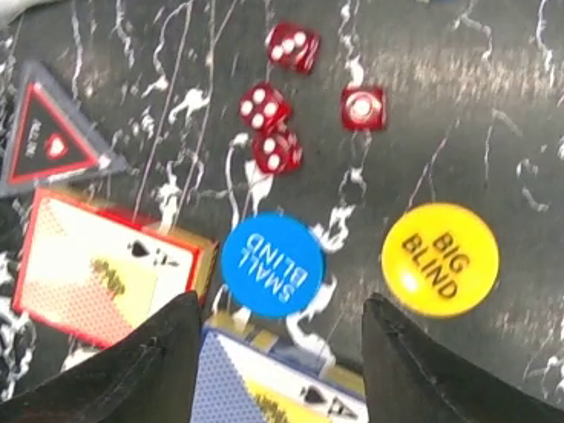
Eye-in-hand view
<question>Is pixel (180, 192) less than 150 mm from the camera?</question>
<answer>no</answer>
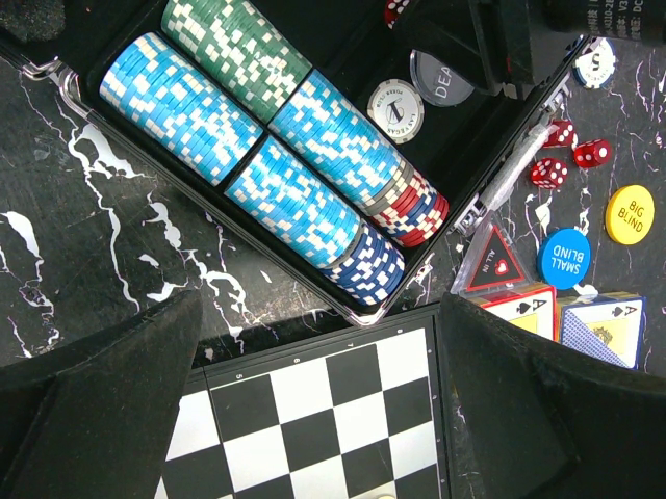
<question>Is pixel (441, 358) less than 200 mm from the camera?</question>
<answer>no</answer>
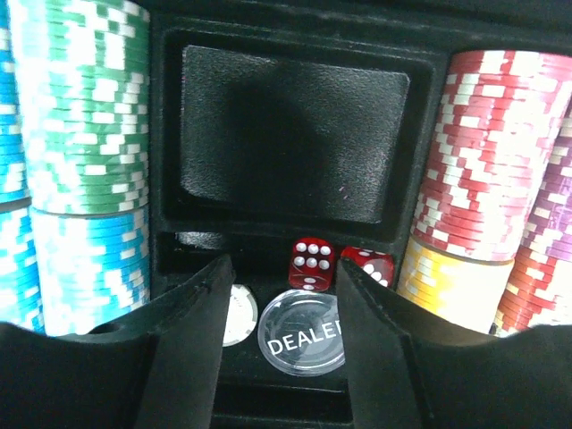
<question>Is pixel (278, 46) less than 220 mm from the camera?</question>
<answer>yes</answer>
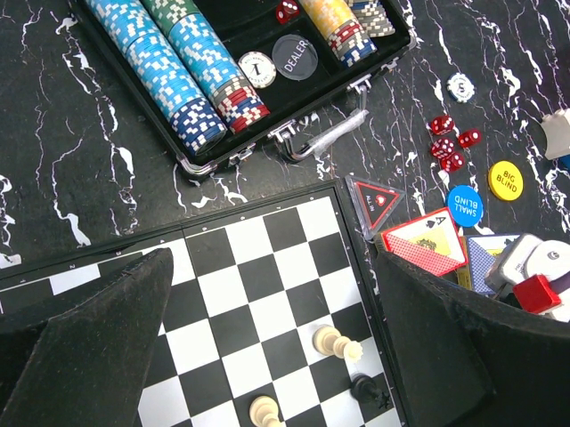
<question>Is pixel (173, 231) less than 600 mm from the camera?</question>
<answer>yes</answer>
